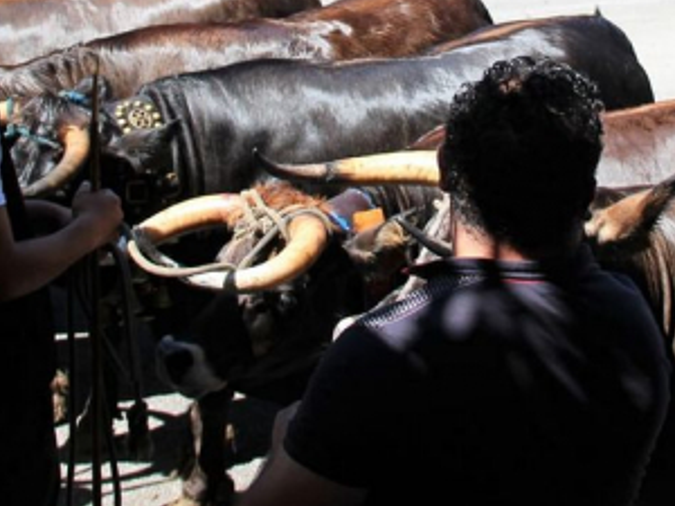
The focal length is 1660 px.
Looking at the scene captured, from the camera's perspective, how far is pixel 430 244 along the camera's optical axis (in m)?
3.51

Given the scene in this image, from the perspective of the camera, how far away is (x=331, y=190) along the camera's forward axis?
4.89 m

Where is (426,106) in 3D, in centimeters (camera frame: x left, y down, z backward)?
(-33, -55, -624)

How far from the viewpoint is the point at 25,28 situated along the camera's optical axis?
326 inches

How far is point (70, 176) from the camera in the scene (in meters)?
5.16

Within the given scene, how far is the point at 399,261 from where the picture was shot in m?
4.47

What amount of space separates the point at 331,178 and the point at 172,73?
2.85m

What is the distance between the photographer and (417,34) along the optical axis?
778 cm

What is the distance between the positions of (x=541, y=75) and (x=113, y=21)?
6039mm

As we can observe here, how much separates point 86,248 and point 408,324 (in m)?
1.29

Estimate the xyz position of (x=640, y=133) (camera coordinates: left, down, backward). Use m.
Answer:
(-1.04, -0.41, -5.80)

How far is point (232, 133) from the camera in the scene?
240 inches

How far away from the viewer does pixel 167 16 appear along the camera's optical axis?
8347mm

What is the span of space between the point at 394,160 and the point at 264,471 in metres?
2.10

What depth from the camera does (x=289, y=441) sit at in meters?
2.47

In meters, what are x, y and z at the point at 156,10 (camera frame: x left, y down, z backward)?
(0.92, -1.24, -8.38)

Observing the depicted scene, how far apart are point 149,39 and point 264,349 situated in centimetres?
320
